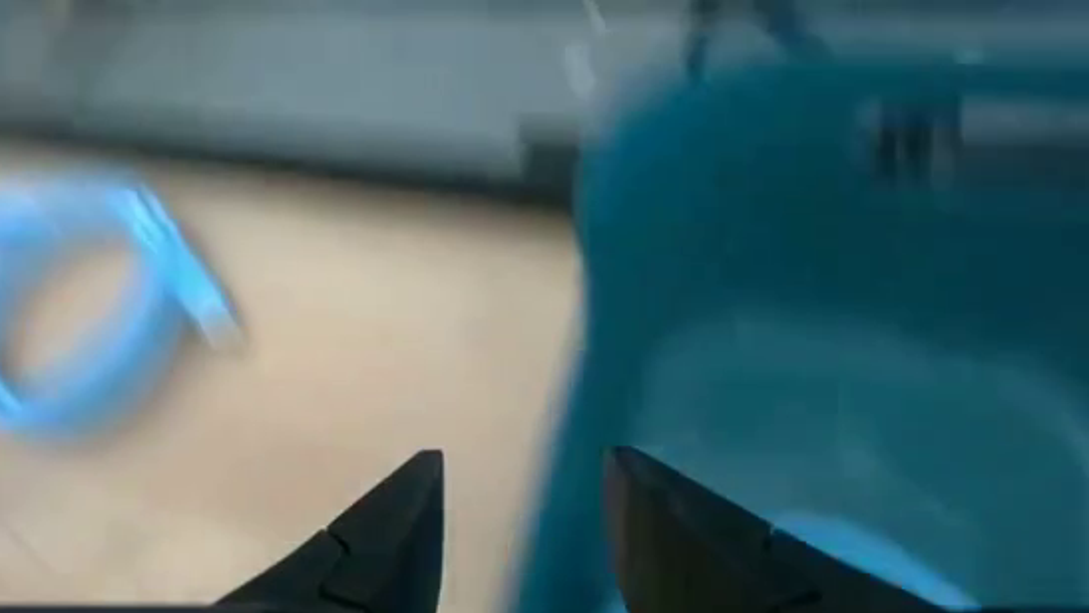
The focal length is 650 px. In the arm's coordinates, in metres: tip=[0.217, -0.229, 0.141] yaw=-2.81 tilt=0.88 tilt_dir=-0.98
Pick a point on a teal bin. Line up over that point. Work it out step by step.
Teal bin: at (878, 434)
Spot straight below the gripper: (604, 587)
Offset right in the picture ~ 0.097 m
Offset up in the picture ~ 0.044 m
Picture right, in the arm's axes = (cos(yaw), sin(yaw)) = (cos(-2.81), sin(-2.81)) = (-0.946, -0.326)
Picture up, in the arm's axes = (-sin(yaw), cos(yaw)) = (0.326, -0.946)
Move = offset right * picture right + offset up * picture up = 0.097 * (-0.946, -0.326) + 0.044 * (0.326, -0.946) = (-0.077, -0.073) m
Target = tip + move = (0.217, -0.229) + (-0.077, -0.073) = (0.140, -0.302) m
Length of the move = sqrt((-0.077)**2 + (-0.073)**2) = 0.106 m
Already lined up (within 0.02 m)? 0.106 >= 0.02, so no
